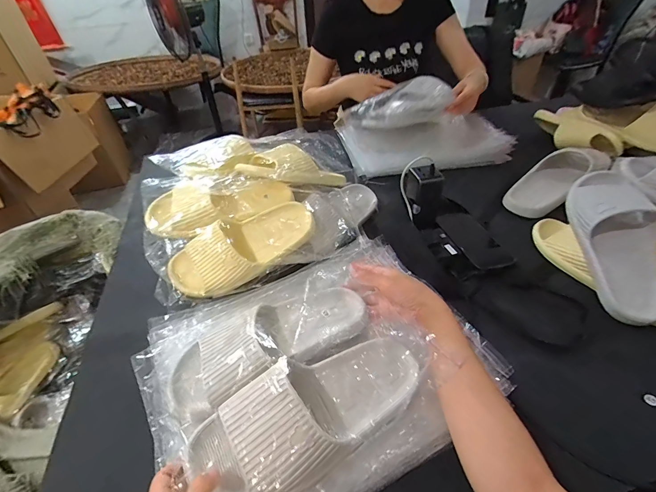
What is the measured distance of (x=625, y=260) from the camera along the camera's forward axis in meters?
0.523

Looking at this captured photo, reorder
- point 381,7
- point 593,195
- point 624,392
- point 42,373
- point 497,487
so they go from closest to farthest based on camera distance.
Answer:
1. point 497,487
2. point 624,392
3. point 593,195
4. point 42,373
5. point 381,7

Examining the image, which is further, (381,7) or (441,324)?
(381,7)

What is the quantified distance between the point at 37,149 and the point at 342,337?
1.938 metres

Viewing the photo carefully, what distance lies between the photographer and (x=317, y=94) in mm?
1183

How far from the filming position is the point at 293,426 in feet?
1.071

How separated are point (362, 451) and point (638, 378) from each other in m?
0.378

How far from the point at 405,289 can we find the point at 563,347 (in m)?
0.240

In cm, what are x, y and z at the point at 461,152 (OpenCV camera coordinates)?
(38.0, -26.6, 94.6)

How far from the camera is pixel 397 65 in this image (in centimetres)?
111.2

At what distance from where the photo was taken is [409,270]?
56.5 cm

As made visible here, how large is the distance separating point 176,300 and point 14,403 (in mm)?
575

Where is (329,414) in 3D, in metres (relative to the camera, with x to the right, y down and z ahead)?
(0.002, 0.192, 0.377)

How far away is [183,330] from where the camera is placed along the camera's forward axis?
48.6 centimetres

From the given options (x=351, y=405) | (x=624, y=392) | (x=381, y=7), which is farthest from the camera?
(x=381, y=7)

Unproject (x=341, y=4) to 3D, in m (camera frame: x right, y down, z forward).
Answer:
(0.045, -0.820, 1.126)

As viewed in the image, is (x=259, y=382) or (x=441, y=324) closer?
(x=259, y=382)

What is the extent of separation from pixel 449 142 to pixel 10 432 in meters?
1.230

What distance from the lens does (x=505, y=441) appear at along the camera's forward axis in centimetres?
33.1

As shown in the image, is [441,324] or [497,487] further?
[441,324]

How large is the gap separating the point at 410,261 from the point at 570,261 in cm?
27.6

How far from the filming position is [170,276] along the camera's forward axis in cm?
55.4

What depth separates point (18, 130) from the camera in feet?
5.144
